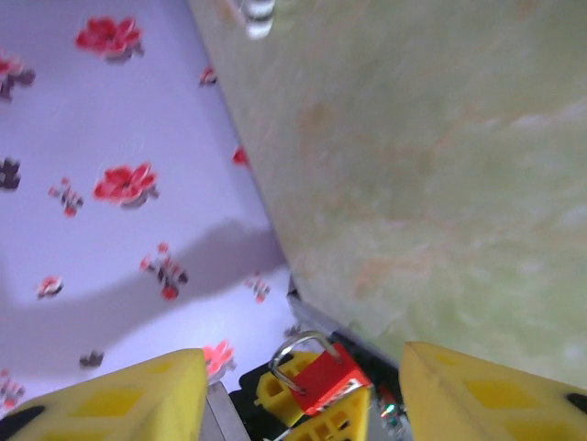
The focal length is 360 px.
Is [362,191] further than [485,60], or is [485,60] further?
[362,191]

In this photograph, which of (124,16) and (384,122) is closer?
(384,122)

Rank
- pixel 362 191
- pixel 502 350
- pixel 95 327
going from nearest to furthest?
1. pixel 502 350
2. pixel 362 191
3. pixel 95 327

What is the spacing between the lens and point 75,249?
664mm

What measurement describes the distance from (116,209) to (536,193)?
0.686 meters

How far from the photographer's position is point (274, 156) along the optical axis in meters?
0.538

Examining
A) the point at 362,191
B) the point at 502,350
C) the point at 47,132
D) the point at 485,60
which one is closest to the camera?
the point at 485,60

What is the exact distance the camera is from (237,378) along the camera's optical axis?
78.8 cm

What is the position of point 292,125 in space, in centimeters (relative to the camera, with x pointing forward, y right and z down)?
(44.3, -0.5, -11.8)

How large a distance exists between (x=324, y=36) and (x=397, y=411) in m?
0.479

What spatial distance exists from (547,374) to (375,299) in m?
0.202

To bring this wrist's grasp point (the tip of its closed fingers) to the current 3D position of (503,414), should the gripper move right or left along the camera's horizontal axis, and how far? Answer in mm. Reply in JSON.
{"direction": "right", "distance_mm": 33}

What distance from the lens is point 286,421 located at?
0.661 ft

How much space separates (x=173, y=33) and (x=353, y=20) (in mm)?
567

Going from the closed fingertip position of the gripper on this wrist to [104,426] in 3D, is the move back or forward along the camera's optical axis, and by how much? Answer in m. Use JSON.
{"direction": "back", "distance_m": 0.034}

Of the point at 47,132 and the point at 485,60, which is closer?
the point at 485,60

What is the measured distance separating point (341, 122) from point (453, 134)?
13.2 centimetres

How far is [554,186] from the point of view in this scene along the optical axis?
0.187 metres

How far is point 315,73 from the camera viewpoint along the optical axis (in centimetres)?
34.9

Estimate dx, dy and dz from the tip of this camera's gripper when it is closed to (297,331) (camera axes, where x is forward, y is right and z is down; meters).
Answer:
(0.742, 0.002, 0.220)

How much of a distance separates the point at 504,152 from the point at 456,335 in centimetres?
18.0

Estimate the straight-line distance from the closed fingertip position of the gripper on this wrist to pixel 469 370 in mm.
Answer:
40

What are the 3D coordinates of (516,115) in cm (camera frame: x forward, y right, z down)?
(19.0, 11.9, -5.7)

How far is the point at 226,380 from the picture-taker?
779mm

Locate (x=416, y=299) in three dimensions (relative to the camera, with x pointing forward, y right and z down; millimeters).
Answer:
(348, 118, 77)

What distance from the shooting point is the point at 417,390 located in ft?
0.253

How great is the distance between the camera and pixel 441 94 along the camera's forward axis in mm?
227
